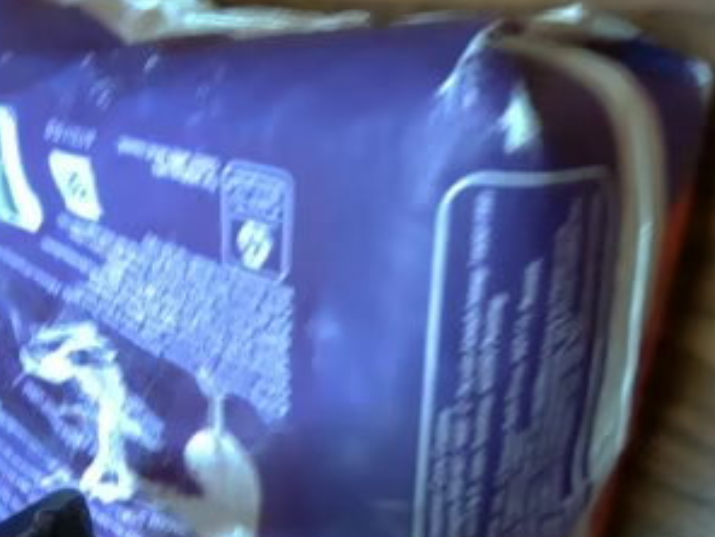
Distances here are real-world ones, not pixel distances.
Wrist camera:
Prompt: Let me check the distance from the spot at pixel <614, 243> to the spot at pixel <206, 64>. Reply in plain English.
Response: approx 5 centimeters

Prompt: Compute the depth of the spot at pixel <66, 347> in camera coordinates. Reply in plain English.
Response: I'd say 12 centimeters.

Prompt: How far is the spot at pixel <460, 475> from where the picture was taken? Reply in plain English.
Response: It's 8 centimeters away.

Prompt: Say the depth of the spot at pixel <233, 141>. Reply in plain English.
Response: It's 9 centimeters away.

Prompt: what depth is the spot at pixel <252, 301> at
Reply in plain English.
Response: I'd say 9 centimeters.

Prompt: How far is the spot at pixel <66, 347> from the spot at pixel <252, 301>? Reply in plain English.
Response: Roughly 4 centimeters in a straight line.

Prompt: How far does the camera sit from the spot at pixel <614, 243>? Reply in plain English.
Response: About 8 centimeters from the camera.

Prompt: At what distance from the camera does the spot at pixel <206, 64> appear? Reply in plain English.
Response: Somewhere near 9 centimeters.

